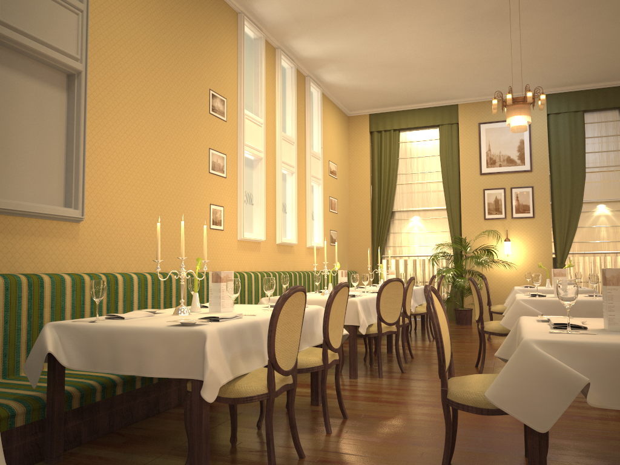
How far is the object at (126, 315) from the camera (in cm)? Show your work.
Edges: (104, 318), (153, 313)
Actual size ~ 29.7 cm
Size in the image = sqrt((153 - 104)**2 + (318 - 313)**2) = 49 px
Focal length ~ 540 px
Depth = focal length * actual size / size in the image = 540 * 29.7 / 49 = 327.3 cm
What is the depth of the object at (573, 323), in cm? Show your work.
Edges: (548, 322), (583, 323)
Actual size ~ 16.6 cm
Size in the image = sqrt((583 - 548)**2 + (323 - 322)**2) = 35 px
Depth = focal length * actual size / size in the image = 540 * 16.6 / 35 = 256.1 cm
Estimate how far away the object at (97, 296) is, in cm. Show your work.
Edges: (98, 279), (98, 320)
Actual size ~ 23.6 cm
Size in the image = 320 - 279 = 41 px
Depth = focal length * actual size / size in the image = 540 * 23.6 / 41 = 310.8 cm
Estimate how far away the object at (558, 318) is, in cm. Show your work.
Edges: (537, 317), (573, 319)
Actual size ~ 18.9 cm
Size in the image = sqrt((573 - 537)**2 + (319 - 317)**2) = 36 px
Depth = focal length * actual size / size in the image = 540 * 18.9 / 36 = 283.5 cm
